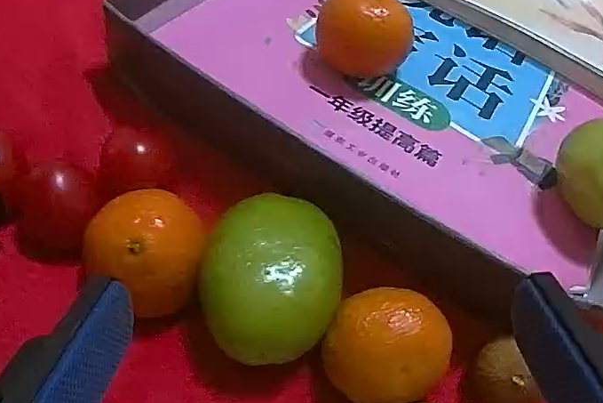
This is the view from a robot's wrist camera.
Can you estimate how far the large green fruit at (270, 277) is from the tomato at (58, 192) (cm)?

About 7.7 cm.

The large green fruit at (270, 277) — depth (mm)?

About 145 mm.

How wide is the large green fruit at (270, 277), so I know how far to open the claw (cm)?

About 4.1 cm.

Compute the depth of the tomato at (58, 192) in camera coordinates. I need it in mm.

About 163 mm.

